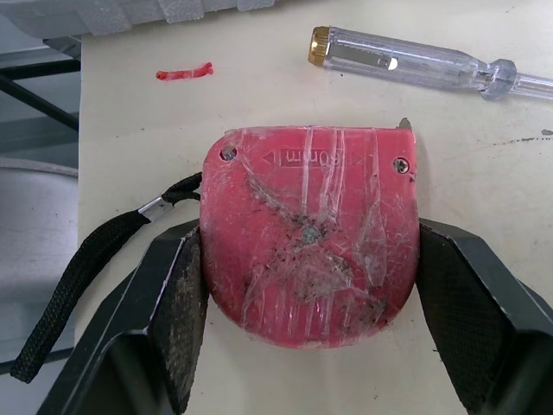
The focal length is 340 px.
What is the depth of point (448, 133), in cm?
12.7
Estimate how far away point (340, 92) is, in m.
0.131
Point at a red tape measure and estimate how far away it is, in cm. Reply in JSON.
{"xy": [308, 260], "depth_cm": 8.3}
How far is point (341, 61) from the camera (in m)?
0.128
